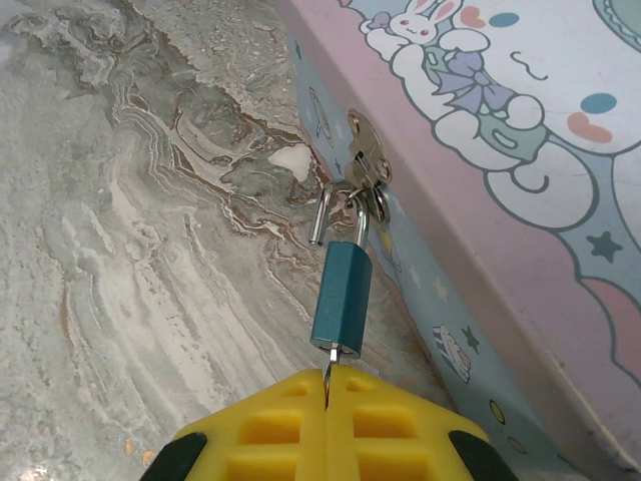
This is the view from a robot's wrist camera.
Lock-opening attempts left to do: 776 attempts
Which one is less deep in the scene, the slim key at x=329, y=374 or the surface at x=231, y=77? -> the slim key at x=329, y=374
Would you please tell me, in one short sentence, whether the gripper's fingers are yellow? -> Yes, the gripper's fingers are yellow.
Is the separation between the teal padlock at x=342, y=295 and the camera under 14 cm? -> yep
Is the light-blue cartoon tin at x=521, y=151 nearer the camera than the hasp at x=367, y=159, or is it the reverse? -> the light-blue cartoon tin
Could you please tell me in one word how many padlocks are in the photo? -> One.
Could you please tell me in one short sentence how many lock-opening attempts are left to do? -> There are 776 attempts left to do.
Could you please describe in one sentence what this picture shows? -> A yellow gripper is at a teal padlock with its shackle open, hanging from the metal latch of a pastel box decorated with cartoon characters, on a grey marble-patterned surface.
